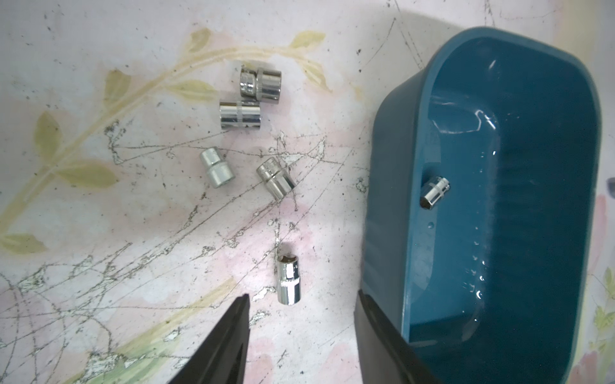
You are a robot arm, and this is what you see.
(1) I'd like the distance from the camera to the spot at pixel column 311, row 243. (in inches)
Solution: 7 in
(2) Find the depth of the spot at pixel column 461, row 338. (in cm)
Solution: 21 cm
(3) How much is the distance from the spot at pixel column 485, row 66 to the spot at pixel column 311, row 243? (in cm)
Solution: 18 cm
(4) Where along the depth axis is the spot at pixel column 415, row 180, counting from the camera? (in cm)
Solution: 11 cm
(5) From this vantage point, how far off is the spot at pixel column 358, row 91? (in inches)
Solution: 7 in
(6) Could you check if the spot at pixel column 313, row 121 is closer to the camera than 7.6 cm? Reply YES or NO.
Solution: NO
